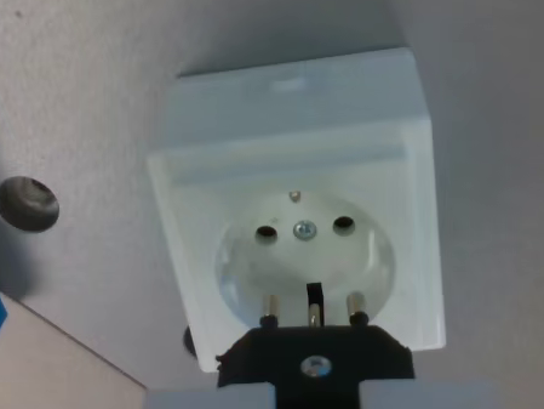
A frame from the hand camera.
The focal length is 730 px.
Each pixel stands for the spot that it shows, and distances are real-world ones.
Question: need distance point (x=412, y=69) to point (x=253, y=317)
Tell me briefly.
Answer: The 3D distance between point (x=412, y=69) and point (x=253, y=317) comes to 7 cm.

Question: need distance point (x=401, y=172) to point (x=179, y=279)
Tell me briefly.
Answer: The 3D distance between point (x=401, y=172) and point (x=179, y=279) comes to 6 cm.

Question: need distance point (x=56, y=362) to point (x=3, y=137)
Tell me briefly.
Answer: The 3D distance between point (x=56, y=362) and point (x=3, y=137) comes to 8 cm.

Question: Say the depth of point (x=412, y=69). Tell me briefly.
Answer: The depth of point (x=412, y=69) is 18 cm.

